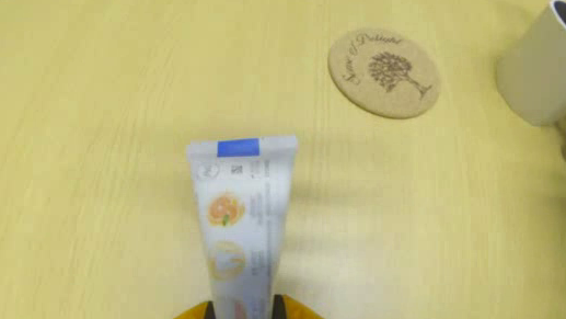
<question>What's the camera's distance to the coaster? (Unit: inches)
Don't guess: give "not visible" if it isn't shown.</question>
<answer>12 inches</answer>
<question>If I'm looking through this camera, how far away is the desk at [68, 121]? (Unit: inches)
Don't guess: give "not visible" if it isn't shown.</question>
<answer>10 inches</answer>
<question>Tell me the distance between the camera and point [313, 271]. (Unit: inches)</question>
<answer>9 inches</answer>
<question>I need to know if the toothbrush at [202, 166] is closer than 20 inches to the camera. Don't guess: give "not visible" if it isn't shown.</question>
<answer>not visible</answer>
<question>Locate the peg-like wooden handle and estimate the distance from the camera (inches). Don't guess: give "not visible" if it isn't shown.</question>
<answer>not visible</answer>
